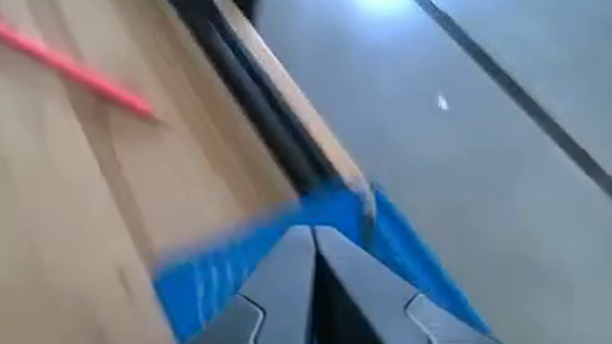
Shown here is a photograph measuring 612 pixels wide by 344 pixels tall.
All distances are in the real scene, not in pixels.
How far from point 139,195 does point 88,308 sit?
6.7 centimetres

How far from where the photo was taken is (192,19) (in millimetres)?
368

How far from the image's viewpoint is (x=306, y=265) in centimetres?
8.5

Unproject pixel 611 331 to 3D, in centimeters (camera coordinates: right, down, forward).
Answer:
(72.2, 37.8, 132.8)

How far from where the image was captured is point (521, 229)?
4.742 feet

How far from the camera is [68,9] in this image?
359 mm

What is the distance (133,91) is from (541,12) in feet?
6.83

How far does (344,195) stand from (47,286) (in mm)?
149

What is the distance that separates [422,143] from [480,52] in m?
0.52

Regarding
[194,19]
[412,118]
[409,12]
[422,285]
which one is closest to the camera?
[422,285]

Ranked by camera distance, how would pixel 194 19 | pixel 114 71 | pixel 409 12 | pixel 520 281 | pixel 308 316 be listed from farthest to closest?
pixel 409 12
pixel 520 281
pixel 194 19
pixel 114 71
pixel 308 316

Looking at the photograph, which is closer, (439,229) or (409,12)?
(439,229)

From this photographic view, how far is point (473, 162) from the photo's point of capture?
1539 millimetres

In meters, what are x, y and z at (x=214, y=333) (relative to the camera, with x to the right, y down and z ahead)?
(-0.011, 0.019, 0.063)

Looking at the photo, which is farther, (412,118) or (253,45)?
(412,118)

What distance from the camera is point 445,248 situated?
1.35 metres

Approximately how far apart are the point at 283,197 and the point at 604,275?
4.505ft

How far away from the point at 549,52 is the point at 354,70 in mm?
763

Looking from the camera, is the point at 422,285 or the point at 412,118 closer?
the point at 422,285

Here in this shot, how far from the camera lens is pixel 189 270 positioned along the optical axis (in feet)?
0.70

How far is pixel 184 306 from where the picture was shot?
0.20m

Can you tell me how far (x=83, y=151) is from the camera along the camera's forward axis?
0.976ft

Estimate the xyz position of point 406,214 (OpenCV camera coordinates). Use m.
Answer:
(0.252, 0.106, 1.390)
